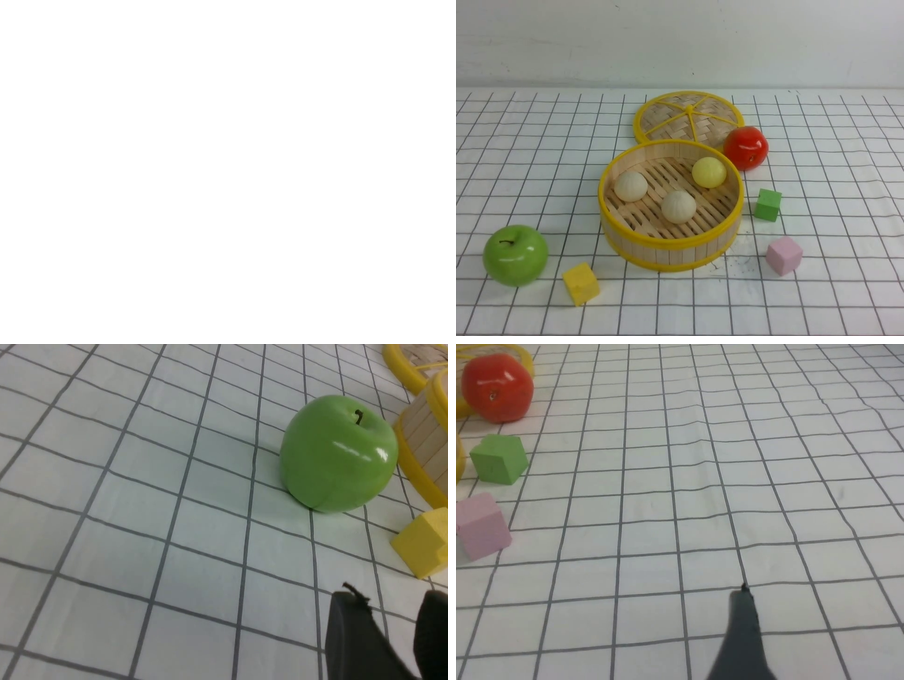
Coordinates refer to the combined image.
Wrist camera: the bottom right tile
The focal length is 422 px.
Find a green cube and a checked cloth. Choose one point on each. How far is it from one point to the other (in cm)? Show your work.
Green cube: at (498, 459), depth ≈ 40.1 cm
Checked cloth: at (741, 461), depth ≈ 44.0 cm
Difference across the image ≈ 23.4 cm
Depth difference = 44.0 - 40.1 = 3.9 cm
Distance = sqrt(difference across the image^2 + depth difference^2) = sqrt(23.4^2 + 3.9^2) = 23.7 cm
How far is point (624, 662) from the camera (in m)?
0.28
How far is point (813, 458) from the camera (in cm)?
43.9
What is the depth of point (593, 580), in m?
0.33
